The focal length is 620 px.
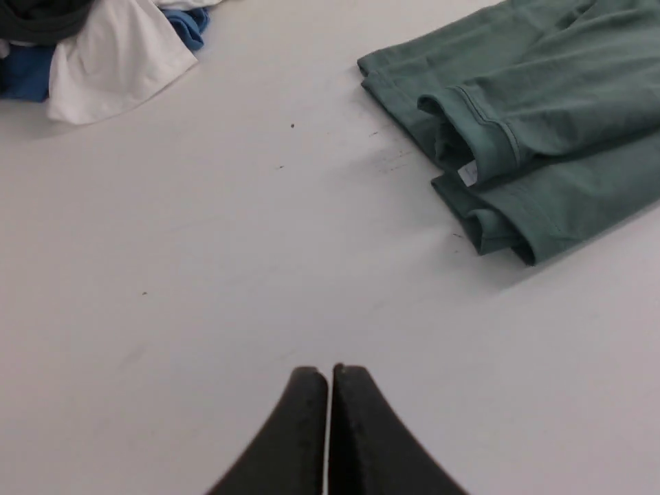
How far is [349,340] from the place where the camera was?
15.33 inches

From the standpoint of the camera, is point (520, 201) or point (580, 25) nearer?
point (520, 201)

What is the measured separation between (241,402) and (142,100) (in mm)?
327

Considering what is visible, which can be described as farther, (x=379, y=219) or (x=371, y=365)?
(x=379, y=219)

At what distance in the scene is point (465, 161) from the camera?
0.439 metres

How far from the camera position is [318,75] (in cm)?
55.5

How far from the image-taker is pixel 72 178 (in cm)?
53.1

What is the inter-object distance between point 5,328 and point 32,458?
0.110 meters

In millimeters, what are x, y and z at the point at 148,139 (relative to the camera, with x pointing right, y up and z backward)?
(-160, 95, -544)

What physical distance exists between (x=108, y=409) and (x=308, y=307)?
0.142 meters

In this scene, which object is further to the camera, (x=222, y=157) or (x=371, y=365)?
(x=222, y=157)

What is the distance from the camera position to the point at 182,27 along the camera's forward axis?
0.587 meters

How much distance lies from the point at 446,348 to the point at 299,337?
9.3 cm

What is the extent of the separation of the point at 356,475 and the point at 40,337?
0.413m

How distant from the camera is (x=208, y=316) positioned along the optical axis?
420 millimetres

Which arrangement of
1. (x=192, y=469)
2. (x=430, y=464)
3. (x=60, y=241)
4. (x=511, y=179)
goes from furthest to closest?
(x=60, y=241) > (x=511, y=179) > (x=192, y=469) > (x=430, y=464)

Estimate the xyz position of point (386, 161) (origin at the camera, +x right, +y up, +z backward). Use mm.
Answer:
(43, 65, -476)

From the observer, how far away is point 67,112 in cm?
56.3

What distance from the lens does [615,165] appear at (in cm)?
40.4

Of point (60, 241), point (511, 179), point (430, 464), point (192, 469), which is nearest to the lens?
point (430, 464)

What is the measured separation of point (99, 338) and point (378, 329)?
0.193 m

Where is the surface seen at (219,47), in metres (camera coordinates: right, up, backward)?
(-0.108, 0.195, -0.608)

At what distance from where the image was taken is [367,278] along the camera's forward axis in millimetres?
415
